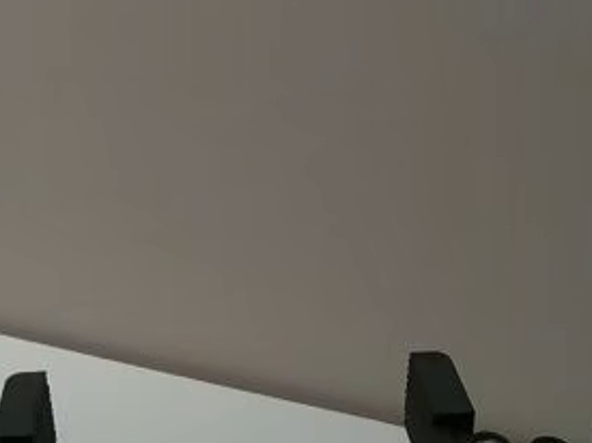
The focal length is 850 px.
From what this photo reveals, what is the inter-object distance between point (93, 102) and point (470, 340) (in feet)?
0.747

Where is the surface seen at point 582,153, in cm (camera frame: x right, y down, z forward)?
(12.4, -3.0, 38.4)

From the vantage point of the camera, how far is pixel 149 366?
0.502 metres

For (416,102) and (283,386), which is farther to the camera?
(283,386)

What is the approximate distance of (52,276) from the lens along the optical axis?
0.492m

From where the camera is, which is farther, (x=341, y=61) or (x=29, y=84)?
(x=29, y=84)

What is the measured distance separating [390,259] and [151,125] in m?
0.139

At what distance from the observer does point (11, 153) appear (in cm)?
46.1

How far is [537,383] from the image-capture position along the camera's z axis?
0.441 metres

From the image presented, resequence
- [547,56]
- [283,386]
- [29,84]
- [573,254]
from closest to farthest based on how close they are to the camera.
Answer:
[547,56]
[573,254]
[29,84]
[283,386]

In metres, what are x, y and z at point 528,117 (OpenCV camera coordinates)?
(0.101, -0.046, 0.383)

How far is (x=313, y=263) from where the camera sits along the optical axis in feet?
1.457

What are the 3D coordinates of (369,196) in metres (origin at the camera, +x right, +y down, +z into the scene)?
(0.035, -0.012, 0.419)

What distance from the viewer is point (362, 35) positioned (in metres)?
0.384

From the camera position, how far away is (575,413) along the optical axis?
0.444 metres

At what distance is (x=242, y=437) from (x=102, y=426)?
0.245 feet

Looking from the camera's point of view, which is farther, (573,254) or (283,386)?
(283,386)

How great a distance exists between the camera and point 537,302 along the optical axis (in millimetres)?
422

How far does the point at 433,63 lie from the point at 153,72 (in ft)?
0.448

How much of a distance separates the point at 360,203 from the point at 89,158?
0.148 meters

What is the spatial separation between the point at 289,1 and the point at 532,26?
106mm

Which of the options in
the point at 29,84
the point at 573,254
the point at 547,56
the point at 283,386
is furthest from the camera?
the point at 283,386

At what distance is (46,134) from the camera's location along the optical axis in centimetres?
45.0
